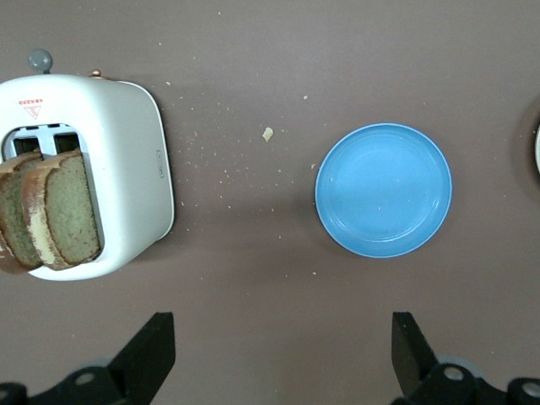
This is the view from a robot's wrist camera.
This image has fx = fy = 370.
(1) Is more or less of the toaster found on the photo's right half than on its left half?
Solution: less
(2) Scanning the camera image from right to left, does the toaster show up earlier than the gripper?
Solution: no
